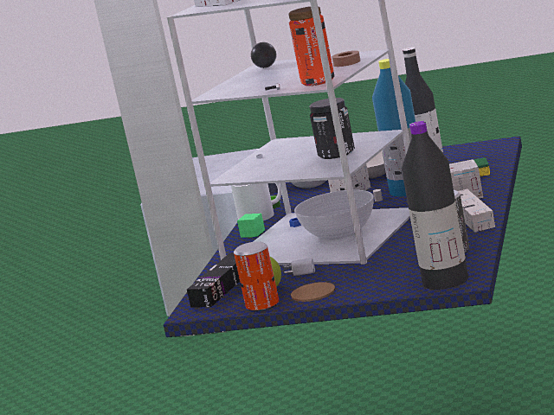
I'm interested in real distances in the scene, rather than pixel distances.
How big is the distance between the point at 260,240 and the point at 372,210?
263 mm

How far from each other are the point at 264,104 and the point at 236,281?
1.628 feet

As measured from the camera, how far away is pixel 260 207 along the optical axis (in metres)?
3.28

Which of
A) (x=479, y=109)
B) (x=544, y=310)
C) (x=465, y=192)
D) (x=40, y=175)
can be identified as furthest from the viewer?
(x=40, y=175)

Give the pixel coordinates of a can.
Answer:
(256,276)

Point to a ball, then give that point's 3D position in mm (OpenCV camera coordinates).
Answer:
(263,54), at (-29, -331, 3080)

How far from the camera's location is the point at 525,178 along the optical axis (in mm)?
5316

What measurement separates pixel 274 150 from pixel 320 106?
23.5 cm

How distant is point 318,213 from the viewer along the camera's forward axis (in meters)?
3.12

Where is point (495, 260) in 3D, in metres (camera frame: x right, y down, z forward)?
(0.422, 0.103, 2.745)

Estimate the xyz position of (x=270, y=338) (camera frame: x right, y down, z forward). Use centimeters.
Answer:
(-2.0, 39.6, 429.1)

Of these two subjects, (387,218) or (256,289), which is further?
(387,218)

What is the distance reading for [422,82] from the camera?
3.34 m

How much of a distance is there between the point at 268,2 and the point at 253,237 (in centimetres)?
61.5

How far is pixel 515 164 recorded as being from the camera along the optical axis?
10.968 ft

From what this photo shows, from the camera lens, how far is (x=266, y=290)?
271.6cm

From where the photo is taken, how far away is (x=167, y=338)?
4464 mm

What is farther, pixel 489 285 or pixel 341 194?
pixel 341 194

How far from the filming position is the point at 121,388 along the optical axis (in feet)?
13.61
